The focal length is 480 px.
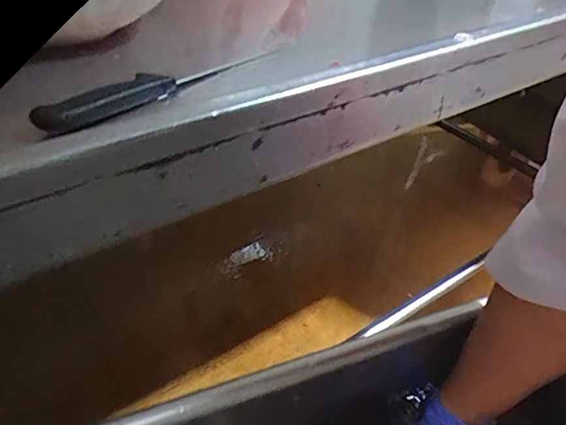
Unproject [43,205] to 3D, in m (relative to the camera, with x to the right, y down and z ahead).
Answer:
(-0.183, -0.005, 0.364)

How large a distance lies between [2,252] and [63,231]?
4.6 cm

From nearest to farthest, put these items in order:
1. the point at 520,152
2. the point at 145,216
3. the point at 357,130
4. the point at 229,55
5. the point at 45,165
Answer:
the point at 45,165
the point at 145,216
the point at 357,130
the point at 229,55
the point at 520,152

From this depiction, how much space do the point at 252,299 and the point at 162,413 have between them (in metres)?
1.174

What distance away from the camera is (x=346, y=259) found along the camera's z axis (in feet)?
5.621

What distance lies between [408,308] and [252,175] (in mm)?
690

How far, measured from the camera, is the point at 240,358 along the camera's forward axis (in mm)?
1194

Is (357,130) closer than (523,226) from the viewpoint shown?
No

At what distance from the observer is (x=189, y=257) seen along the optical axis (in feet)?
4.867

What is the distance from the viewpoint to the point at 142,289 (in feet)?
4.541

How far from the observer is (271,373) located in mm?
388

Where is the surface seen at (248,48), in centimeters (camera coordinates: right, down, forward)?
(-7.7, -36.2, 104.9)

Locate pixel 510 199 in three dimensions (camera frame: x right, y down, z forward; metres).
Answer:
(0.909, -0.051, 1.899)

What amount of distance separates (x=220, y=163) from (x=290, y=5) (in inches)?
30.20

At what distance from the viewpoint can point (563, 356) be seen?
38.1cm

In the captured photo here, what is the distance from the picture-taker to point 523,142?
175.0 cm

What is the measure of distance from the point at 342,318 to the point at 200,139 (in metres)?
0.994

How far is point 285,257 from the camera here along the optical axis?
5.191 feet

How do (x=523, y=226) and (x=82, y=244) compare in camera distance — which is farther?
(x=82, y=244)

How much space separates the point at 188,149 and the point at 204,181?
0.144ft

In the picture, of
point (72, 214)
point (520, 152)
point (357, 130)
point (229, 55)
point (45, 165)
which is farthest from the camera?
point (520, 152)

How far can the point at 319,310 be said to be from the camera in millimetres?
1316

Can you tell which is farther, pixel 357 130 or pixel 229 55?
pixel 229 55
